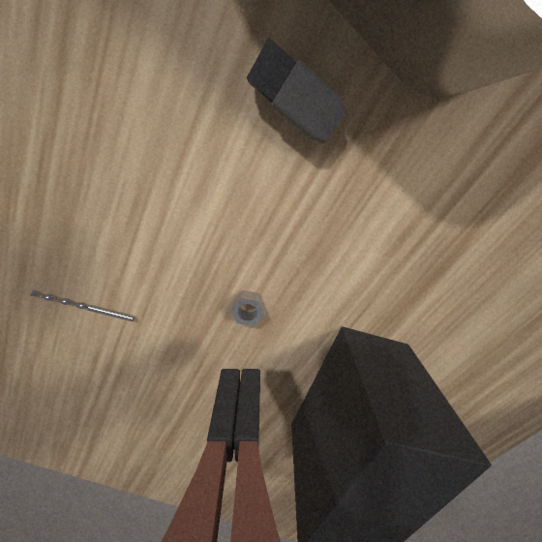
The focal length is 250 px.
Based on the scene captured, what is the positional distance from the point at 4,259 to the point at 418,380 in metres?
0.26

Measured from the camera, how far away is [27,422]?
226 mm

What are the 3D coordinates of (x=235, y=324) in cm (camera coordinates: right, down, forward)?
(-2.4, 3.7, 17.6)

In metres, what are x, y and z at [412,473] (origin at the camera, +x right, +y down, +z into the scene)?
(0.063, 0.090, 0.112)

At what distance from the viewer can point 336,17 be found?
0.354ft

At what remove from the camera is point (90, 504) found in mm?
1918

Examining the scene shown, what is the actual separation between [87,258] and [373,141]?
177mm

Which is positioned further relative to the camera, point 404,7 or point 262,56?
point 262,56

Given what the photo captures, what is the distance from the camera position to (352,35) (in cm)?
11.0

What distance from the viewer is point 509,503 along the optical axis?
1.78 meters

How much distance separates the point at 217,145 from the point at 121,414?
9.09 inches

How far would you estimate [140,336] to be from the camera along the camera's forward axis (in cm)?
18.2

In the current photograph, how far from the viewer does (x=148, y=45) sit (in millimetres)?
113

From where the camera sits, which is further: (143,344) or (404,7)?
(143,344)

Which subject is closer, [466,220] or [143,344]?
[466,220]

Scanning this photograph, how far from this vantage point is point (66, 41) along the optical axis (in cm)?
11.3

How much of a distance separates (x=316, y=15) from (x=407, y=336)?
0.18 m
